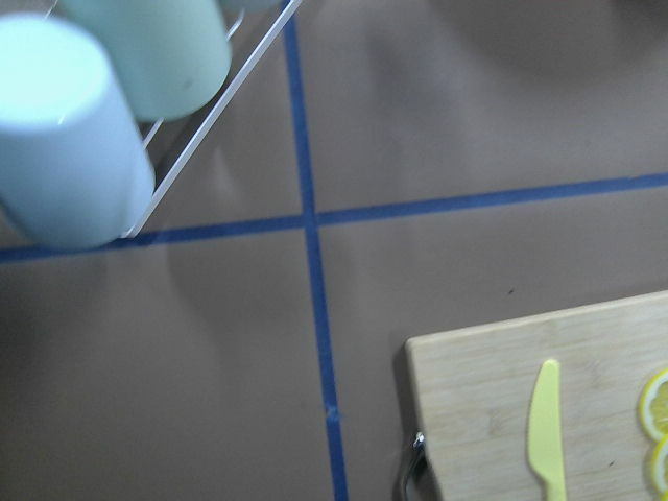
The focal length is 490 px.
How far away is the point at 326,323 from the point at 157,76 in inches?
7.26

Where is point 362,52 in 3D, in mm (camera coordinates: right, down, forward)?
(20, -140, 339)

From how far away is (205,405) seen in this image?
1.064 feet

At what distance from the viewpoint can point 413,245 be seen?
337 millimetres

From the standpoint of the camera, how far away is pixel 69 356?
0.320 meters

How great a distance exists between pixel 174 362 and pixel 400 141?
21.5cm

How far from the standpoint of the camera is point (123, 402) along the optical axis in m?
0.321

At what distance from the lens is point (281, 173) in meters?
0.334

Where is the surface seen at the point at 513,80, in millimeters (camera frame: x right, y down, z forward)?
(127, -122, 344)

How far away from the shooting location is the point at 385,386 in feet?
1.089

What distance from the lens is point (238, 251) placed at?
0.330 metres

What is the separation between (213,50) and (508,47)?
0.714ft

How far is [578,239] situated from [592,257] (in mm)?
16

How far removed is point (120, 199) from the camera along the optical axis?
22.7cm

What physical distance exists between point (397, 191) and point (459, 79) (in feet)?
0.299

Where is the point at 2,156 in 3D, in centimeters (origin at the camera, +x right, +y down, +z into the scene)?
(-12.7, -3.7, 18.5)

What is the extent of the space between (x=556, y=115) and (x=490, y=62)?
2.40 inches

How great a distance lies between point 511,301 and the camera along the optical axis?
0.339 meters
